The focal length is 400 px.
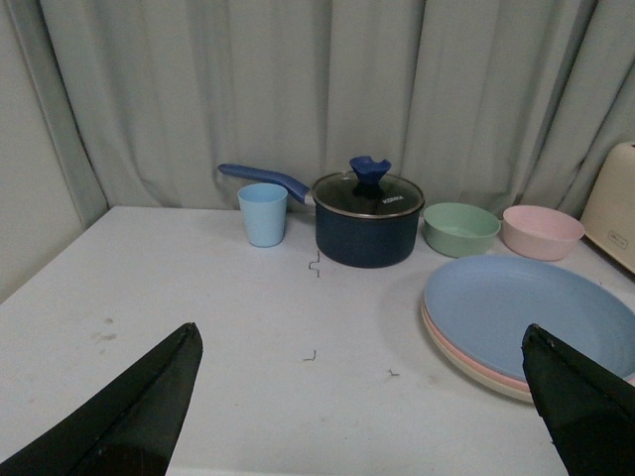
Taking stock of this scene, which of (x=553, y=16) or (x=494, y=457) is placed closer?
(x=494, y=457)

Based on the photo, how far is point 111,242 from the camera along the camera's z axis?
0.64m

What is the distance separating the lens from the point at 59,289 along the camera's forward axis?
538 mm

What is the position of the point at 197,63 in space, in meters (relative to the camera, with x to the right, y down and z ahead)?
(-0.175, -0.263, 0.575)

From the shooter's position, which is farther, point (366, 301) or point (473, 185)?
point (473, 185)

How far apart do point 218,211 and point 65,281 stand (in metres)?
0.28

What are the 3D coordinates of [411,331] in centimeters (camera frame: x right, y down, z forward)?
(11.2, 10.5, 47.2)

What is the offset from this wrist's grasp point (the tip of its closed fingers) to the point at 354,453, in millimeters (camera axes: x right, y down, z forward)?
(23, 161, 239)

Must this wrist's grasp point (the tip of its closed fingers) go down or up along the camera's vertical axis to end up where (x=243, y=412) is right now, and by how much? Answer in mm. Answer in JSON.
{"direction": "down", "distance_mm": 139}

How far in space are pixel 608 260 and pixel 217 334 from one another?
1.989 ft

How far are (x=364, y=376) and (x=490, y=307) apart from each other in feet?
0.65

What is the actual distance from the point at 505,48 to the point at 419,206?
0.838ft

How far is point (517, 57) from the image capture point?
0.56 m

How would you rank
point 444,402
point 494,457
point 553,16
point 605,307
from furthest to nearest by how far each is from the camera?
point 553,16
point 605,307
point 444,402
point 494,457

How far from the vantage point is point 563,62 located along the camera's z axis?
1.875 ft

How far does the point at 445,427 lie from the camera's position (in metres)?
0.36

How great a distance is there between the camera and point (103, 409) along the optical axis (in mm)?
69

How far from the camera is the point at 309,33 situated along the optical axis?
552 millimetres

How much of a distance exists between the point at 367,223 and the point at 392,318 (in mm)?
132

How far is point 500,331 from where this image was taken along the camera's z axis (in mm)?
464

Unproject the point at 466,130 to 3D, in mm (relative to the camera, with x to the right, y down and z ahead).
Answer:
(233, -177, 616)

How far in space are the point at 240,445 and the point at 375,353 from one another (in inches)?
6.75

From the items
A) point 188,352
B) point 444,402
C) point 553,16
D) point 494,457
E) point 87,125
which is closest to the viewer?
point 188,352

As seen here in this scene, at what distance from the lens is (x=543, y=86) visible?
57.1cm

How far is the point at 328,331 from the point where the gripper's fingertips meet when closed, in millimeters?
378

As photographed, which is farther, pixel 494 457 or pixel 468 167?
pixel 468 167

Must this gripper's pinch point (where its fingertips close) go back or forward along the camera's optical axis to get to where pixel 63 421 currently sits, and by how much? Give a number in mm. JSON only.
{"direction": "back", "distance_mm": 35}
